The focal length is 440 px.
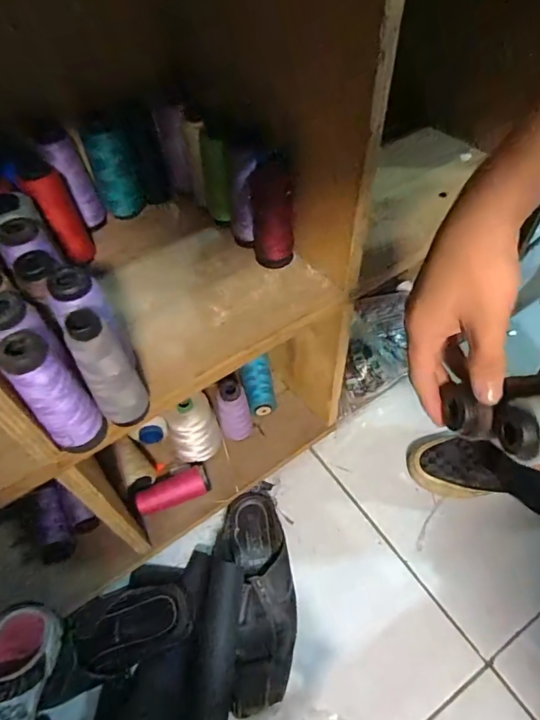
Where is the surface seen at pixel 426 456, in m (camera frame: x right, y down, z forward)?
(0.252, 0.155, 0.704)

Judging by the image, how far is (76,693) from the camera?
1.690ft

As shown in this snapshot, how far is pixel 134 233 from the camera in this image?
554mm

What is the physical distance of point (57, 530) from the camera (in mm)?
605

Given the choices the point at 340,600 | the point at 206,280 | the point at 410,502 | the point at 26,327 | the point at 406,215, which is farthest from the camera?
the point at 410,502

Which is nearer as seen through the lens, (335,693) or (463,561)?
(335,693)

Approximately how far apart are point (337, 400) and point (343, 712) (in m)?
0.410

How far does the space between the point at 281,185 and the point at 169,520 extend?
0.475 metres

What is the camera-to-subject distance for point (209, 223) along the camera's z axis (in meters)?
0.571

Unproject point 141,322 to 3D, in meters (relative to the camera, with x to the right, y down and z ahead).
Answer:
(-0.136, -0.039, 0.466)

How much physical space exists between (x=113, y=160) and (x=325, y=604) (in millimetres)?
658

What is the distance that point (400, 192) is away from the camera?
0.592m

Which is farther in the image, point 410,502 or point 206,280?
point 410,502

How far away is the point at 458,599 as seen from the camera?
24.05 inches

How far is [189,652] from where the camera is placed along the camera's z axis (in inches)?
21.40

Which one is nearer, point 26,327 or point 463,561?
point 26,327

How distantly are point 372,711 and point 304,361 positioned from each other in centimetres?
47.4

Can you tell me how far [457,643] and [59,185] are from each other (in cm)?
73.4

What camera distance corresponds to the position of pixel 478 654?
563 mm

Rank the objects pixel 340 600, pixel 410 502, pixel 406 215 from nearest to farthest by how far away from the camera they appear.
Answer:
pixel 406 215 → pixel 340 600 → pixel 410 502

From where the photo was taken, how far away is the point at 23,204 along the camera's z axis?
41.6cm

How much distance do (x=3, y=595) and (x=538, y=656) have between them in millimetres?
716

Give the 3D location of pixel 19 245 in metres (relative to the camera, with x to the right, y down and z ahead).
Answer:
(-0.209, -0.095, 0.372)
